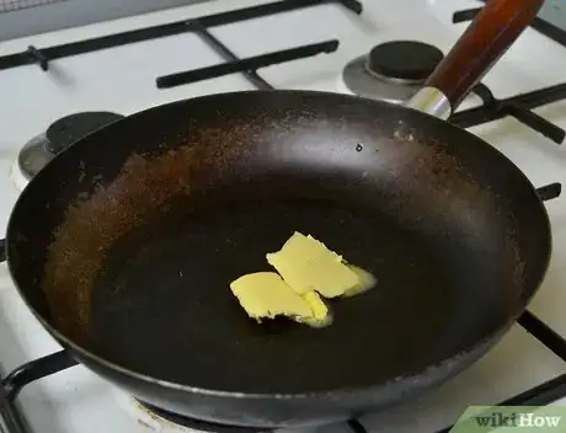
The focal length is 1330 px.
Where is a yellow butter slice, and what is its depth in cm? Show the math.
Location: (313, 267)
Edges: (268, 254), (356, 286)
Span in pixels = √((356 − 268)² + (286 − 254)²) = 94 px
Real span ≈ 5.2 cm
Depth = focal length × real span / span in pixels = 1330 × 5.2 / 94 = 73.6 cm
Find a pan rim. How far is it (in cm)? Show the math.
Location: (319, 393)
Edges: (16, 286), (551, 252)
Span in pixels = √((551 − 16)² + (286 − 252)²) = 536 px
Real span ≈ 25.5 cm
Depth = focal length × real span / span in pixels = 1330 × 25.5 / 536 = 63.3 cm
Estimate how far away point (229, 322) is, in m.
0.728
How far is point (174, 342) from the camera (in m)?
0.713
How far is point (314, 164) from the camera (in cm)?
85.2
